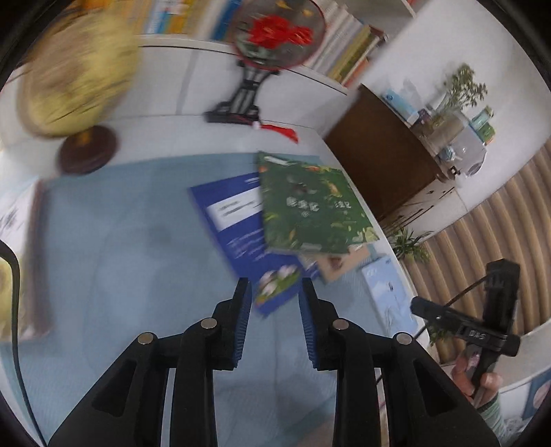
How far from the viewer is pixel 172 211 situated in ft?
0.946

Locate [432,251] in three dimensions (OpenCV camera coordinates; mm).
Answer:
(1368, 198, 1439)

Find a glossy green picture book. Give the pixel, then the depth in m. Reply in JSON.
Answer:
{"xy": [310, 206], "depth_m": 0.406}

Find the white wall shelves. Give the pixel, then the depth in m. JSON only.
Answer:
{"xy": [329, 79], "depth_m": 0.488}

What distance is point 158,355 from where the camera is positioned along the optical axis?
6.2 centimetres

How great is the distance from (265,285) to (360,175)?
1.691 ft

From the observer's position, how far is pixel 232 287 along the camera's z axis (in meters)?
0.275

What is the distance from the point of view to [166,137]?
1.189ft

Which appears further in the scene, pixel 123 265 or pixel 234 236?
pixel 234 236

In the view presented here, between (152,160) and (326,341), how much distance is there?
37.1cm

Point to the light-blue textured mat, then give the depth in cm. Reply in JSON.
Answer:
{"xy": [138, 241], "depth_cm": 24.4}

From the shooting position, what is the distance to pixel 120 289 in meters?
0.204

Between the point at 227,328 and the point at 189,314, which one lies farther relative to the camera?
the point at 189,314

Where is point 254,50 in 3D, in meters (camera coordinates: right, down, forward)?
(-0.038, -0.368, 0.321)

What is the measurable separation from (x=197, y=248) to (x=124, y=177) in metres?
0.174

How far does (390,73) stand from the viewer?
491 mm

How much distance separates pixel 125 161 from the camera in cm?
29.4

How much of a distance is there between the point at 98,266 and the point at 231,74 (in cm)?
44.7

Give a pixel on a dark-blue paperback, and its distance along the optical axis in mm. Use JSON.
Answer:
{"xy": [234, 220], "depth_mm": 324}

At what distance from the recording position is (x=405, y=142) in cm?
47.5

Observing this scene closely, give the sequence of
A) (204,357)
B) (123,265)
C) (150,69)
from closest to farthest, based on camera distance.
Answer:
(204,357) < (123,265) < (150,69)
